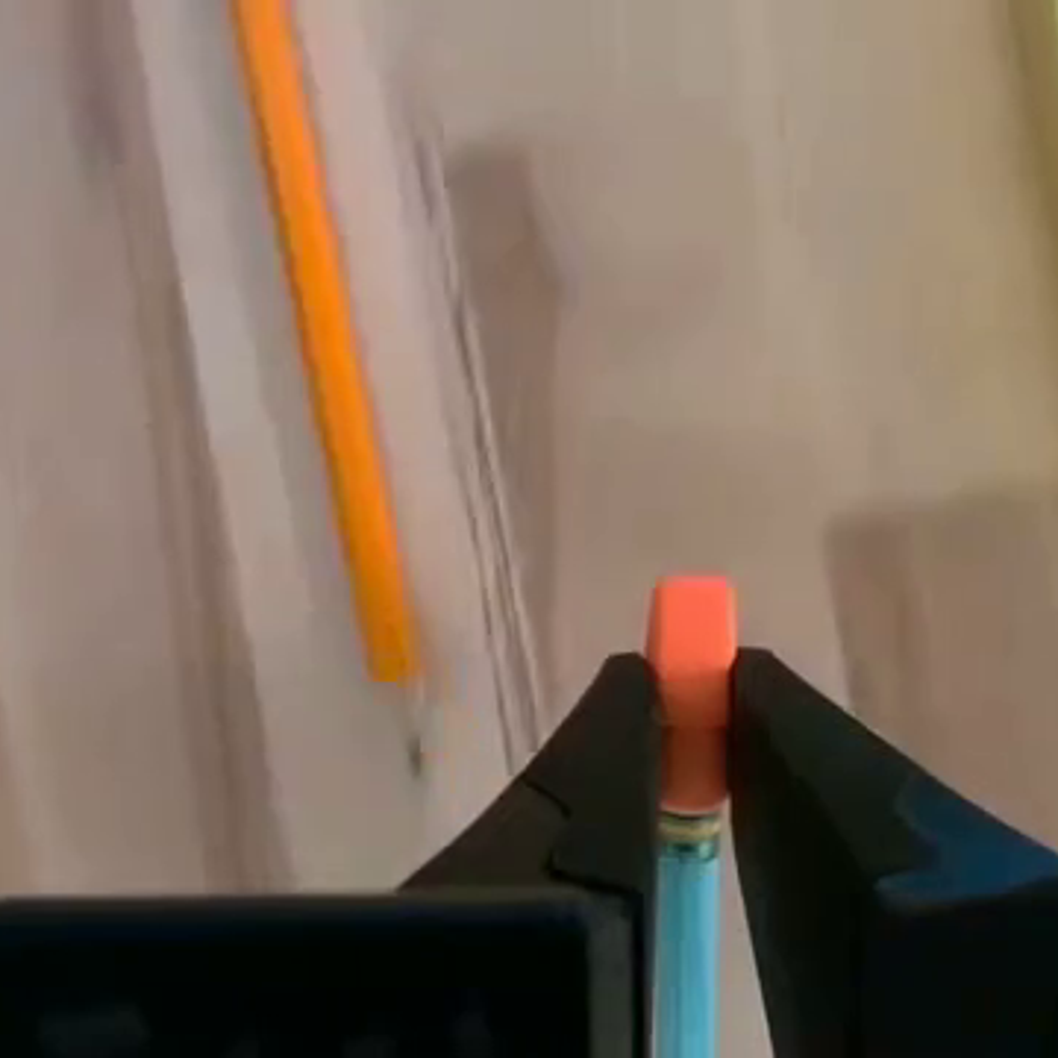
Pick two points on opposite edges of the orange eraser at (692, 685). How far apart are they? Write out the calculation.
Real size ≈ 2.4 cm
Endpoints: (692, 577), (692, 812)
Apparent size = 812 − 577 = 235 px
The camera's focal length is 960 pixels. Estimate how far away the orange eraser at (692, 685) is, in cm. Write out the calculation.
Depth = focal length × real size / apparent size = 960 × 2.4 / 235 = 9.8 cm
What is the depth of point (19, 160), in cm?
15.4
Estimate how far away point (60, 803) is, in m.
0.157
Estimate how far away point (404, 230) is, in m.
0.146
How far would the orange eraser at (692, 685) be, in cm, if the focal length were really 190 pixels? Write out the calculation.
Depth = focal length × real size / apparent size = 190 × 2.4 / 235 = 1.9 cm
